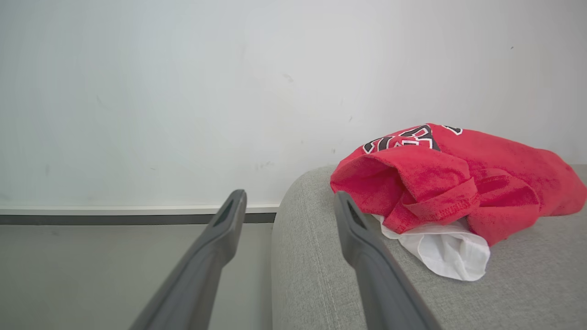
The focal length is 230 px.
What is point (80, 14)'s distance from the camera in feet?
1.288

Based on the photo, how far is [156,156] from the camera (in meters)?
0.559

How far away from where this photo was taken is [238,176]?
61.6 centimetres

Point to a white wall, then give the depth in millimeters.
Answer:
(183,91), 487 millimeters

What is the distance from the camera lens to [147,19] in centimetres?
41.1

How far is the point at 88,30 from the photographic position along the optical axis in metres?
0.408

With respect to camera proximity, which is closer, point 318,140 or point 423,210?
point 423,210

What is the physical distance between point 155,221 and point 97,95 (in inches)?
14.26

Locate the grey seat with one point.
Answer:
(321, 275)

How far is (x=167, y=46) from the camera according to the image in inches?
17.28

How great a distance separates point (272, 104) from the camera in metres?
0.522

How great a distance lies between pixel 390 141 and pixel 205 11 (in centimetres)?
43.0

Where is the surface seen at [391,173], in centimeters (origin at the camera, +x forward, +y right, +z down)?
(20.7, 9.2, -0.9)

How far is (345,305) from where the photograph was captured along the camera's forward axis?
18.4cm

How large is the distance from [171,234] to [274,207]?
0.308 metres

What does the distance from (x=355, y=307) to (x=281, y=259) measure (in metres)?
0.125

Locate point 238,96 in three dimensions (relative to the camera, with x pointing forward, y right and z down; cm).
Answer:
(50.4, -12.3, -19.9)

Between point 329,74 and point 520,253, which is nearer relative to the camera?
point 520,253

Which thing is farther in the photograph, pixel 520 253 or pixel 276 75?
pixel 276 75
